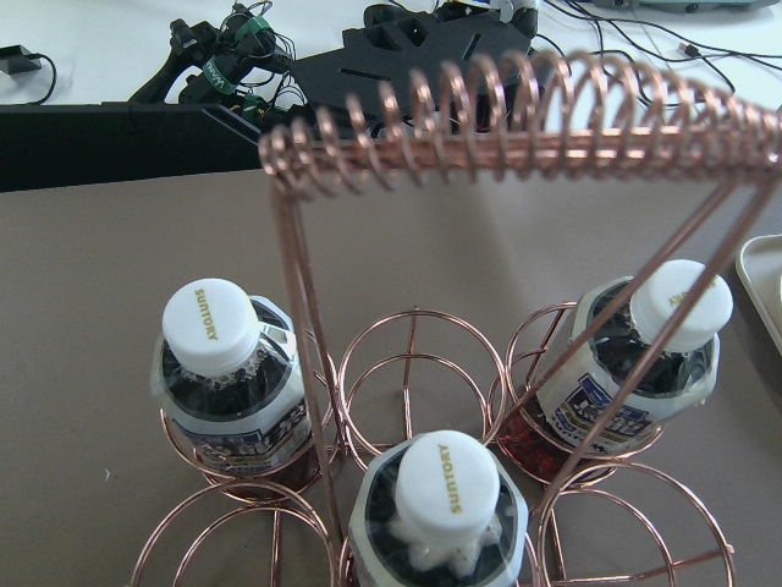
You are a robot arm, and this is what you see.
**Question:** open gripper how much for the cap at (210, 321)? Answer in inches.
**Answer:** 1.2 in.

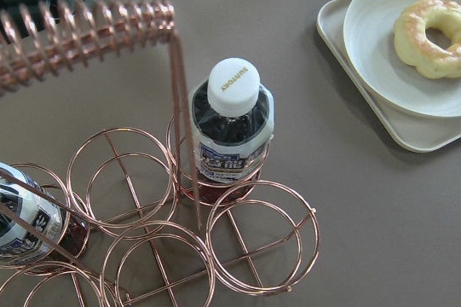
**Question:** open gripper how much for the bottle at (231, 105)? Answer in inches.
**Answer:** 2.1 in.

